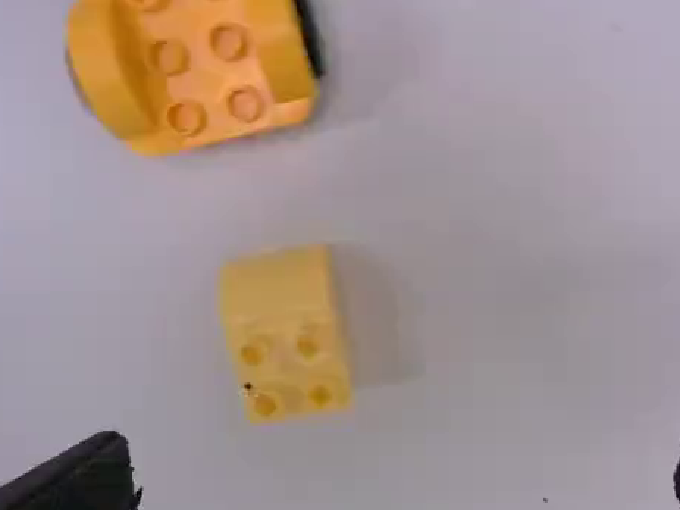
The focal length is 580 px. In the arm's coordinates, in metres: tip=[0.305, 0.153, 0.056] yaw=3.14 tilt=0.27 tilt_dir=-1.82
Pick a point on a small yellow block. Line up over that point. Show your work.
Small yellow block: at (288, 334)
Spot straight below the gripper: (388, 303)
Offset right in the picture ≈ -0.029 m
Offset up in the picture ≈ 0.000 m
Picture right, in the arm's axes = (cos(yaw), sin(yaw)) = (cos(3.14), sin(3.14)) = (-1.000, 0.002)
Picture up, in the arm's axes = (-sin(yaw), cos(yaw)) = (-0.002, -1.000)
Move = offset right × picture right + offset up × picture up = -0.029 × (-1.000, 0.002) + 0.000 × (-0.002, -1.000) = (0.029, 0.000) m
Goal = tip + move = (0.305, 0.153) + (0.029, 0.000) = (0.334, 0.153) m
Length of the move = √(0.029² + 0.000²) = 0.029 m
Lined up to begin with (within 0.02 m)? 0.029 ≥ 0.02, so no
